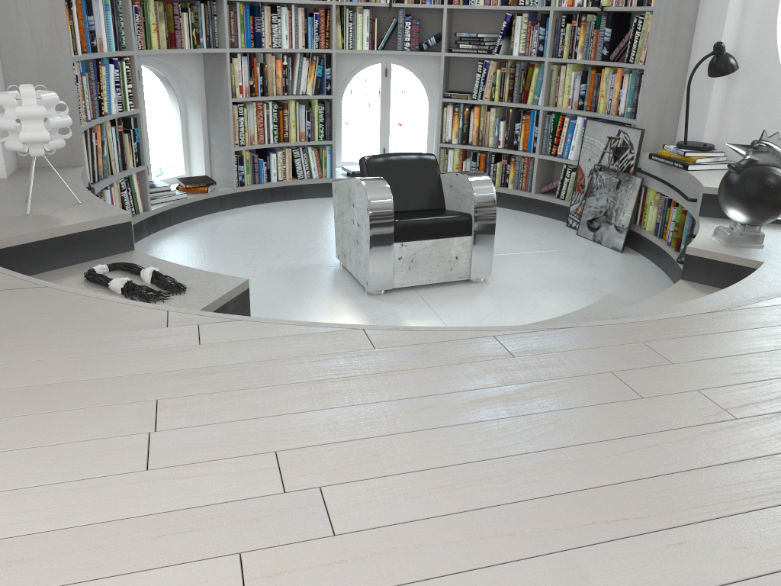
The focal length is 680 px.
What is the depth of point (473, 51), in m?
5.830
